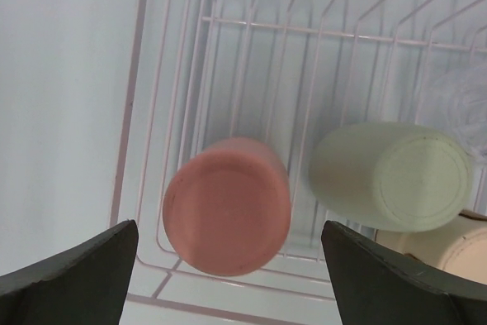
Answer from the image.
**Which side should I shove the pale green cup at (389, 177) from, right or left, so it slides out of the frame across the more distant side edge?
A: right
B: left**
A

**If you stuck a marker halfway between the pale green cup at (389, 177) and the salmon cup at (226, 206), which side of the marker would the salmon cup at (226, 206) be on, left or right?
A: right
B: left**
B

